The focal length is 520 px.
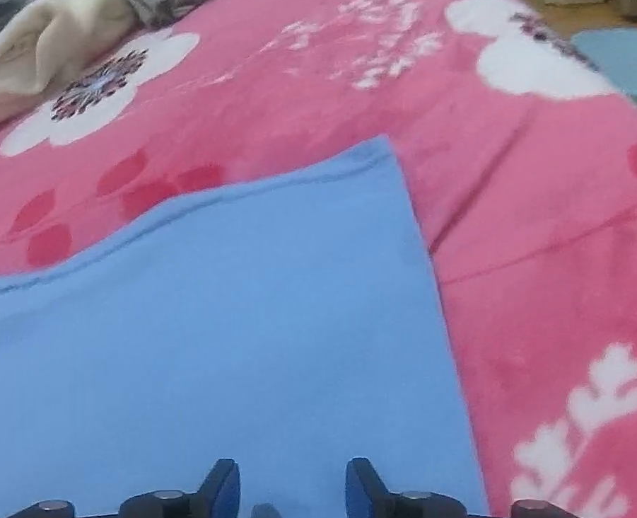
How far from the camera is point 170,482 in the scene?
0.569 feet

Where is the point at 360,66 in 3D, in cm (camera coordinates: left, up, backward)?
(-3.0, 13.7, -35.8)

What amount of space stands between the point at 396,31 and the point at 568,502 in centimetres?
35.1

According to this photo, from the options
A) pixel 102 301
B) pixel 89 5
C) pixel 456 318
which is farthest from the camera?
pixel 89 5

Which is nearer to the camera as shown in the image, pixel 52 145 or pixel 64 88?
pixel 52 145

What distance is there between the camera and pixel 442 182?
9.87 inches

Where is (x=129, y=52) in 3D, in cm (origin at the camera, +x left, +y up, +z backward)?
(22.2, 25.8, -57.7)

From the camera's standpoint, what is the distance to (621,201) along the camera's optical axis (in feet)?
0.698

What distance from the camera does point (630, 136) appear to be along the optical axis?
244mm

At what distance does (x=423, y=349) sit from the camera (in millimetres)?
184

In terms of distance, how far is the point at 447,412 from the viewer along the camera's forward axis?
0.166 metres

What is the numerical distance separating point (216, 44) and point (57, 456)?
0.408 m

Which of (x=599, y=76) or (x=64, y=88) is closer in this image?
(x=599, y=76)

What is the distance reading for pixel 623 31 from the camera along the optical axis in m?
0.756

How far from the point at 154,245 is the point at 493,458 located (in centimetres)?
19.4

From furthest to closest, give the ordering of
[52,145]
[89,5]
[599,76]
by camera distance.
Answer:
1. [89,5]
2. [52,145]
3. [599,76]

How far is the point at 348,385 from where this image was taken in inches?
7.13

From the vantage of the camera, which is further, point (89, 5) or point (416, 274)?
point (89, 5)

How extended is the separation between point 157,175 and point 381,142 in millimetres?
158

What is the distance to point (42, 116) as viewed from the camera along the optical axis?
536 millimetres

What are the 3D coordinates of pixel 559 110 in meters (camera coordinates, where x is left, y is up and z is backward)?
(-0.134, 0.087, -0.268)

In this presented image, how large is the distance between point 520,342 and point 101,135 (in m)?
0.389

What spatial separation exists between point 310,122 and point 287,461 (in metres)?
0.219
